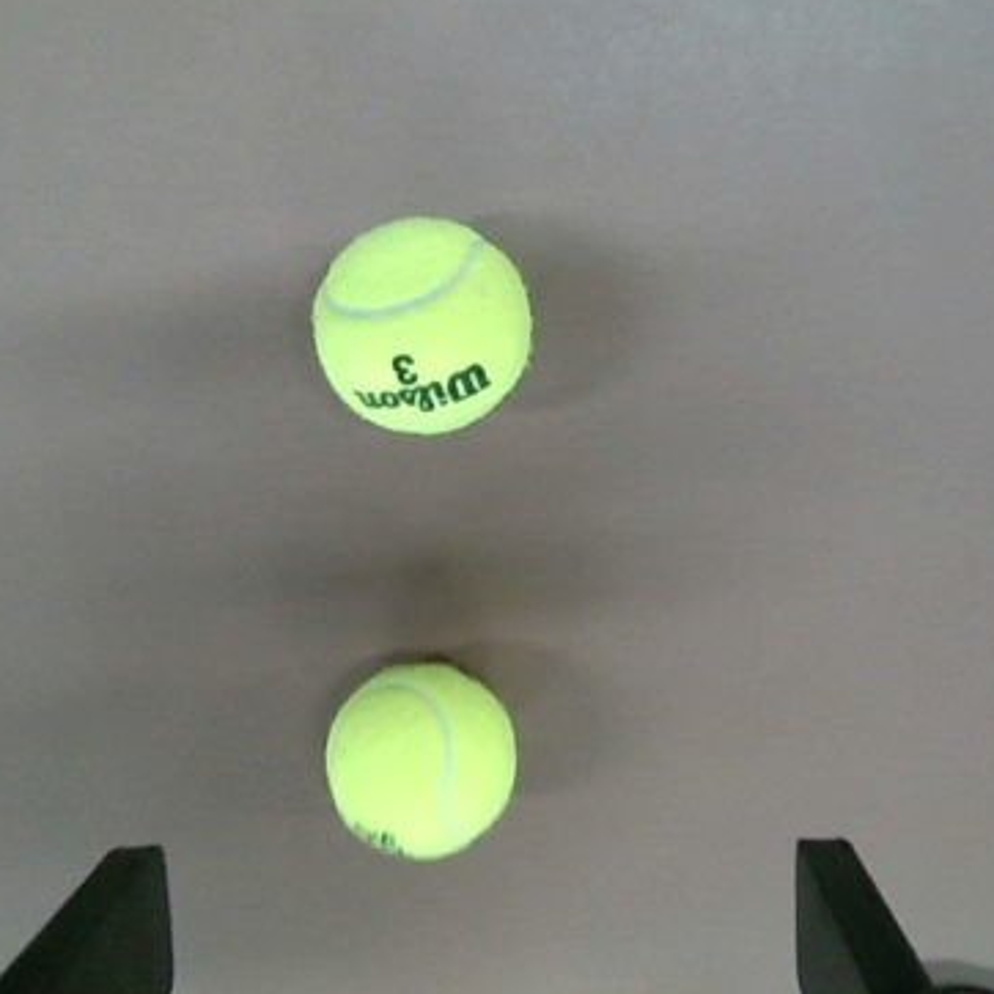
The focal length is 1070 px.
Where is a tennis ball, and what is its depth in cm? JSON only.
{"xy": [421, 303], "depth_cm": 30.5}
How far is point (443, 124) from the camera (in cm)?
34.4
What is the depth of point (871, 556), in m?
0.386
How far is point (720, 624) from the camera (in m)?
0.397
